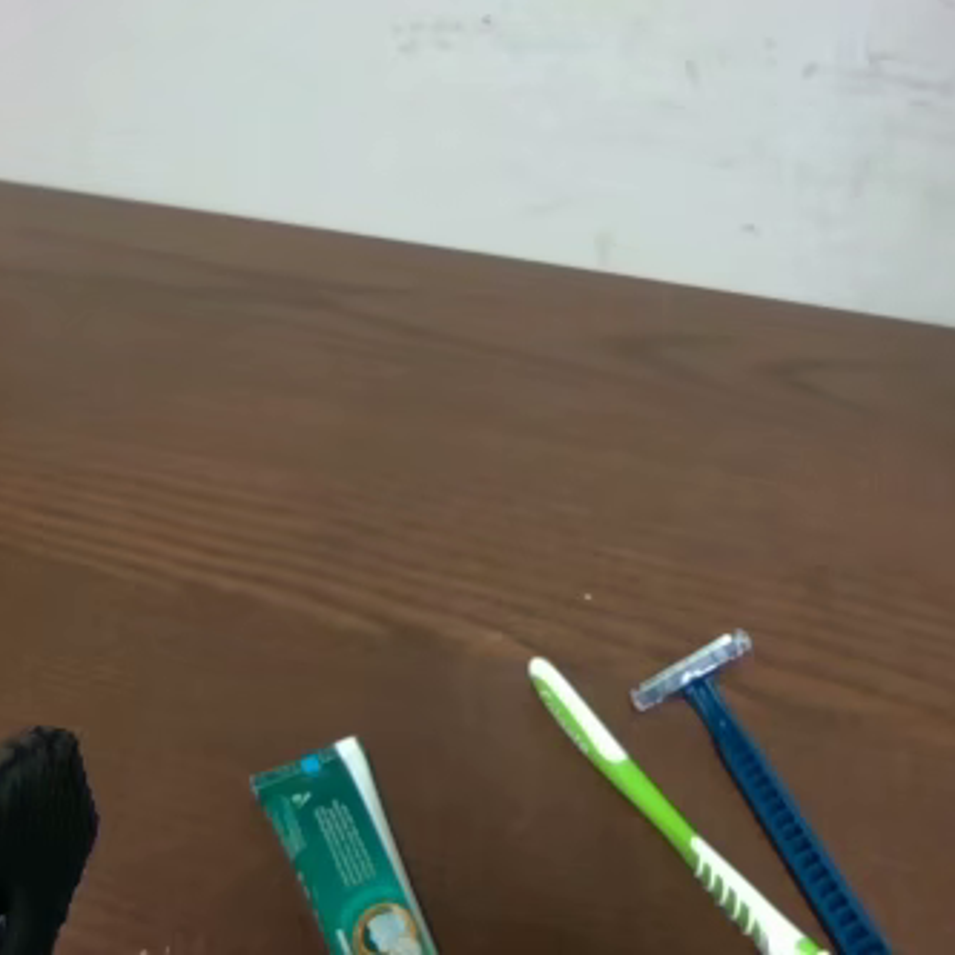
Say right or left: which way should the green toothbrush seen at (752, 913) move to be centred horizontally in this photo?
left
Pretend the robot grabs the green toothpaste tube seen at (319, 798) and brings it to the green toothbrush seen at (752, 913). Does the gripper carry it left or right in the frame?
right
